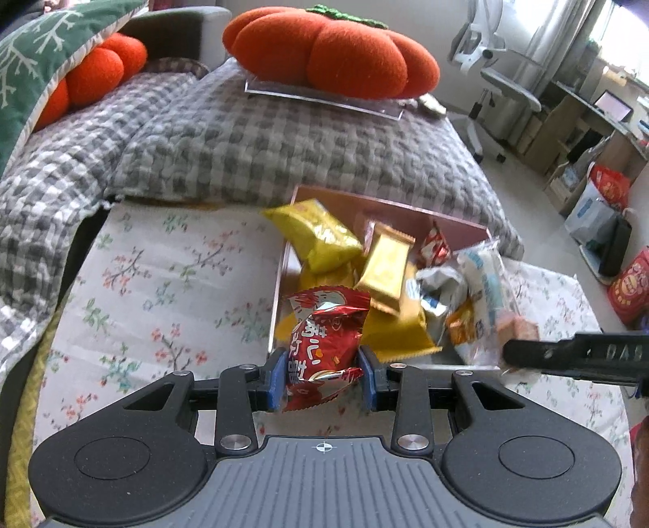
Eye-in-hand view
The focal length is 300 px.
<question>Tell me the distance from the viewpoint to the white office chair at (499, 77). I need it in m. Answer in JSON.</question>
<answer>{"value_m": 1.103}</answer>
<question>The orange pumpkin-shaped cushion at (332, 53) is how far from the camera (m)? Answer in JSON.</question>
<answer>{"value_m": 0.310}</answer>
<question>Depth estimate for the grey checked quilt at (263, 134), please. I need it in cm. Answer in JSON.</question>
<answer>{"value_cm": 32.2}</answer>
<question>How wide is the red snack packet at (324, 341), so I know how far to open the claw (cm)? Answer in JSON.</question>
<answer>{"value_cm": 3.2}</answer>
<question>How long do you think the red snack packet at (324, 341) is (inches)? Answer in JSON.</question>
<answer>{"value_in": 2.2}</answer>
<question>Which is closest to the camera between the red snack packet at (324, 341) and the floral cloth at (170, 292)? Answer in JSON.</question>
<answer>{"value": "red snack packet"}</answer>
